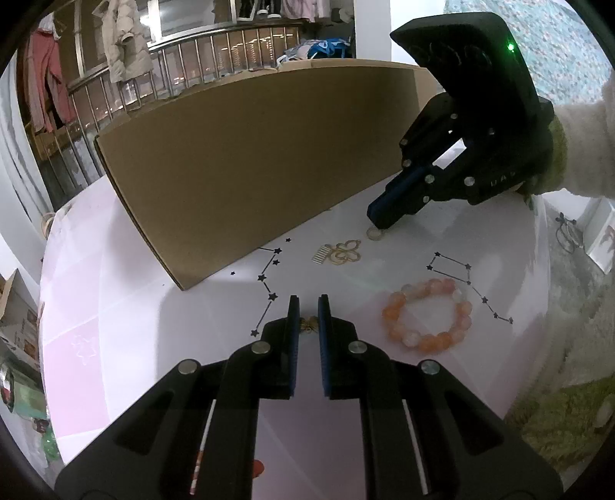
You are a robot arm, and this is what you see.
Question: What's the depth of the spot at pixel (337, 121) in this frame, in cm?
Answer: 14.0 cm

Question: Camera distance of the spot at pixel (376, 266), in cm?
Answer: 14.8 cm

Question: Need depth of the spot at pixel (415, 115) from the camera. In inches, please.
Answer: 7.5 in

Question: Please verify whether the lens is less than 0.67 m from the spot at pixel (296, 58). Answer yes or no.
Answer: no

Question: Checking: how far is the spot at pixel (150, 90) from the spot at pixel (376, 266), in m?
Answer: 2.284 m

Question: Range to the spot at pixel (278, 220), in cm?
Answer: 16.2 cm

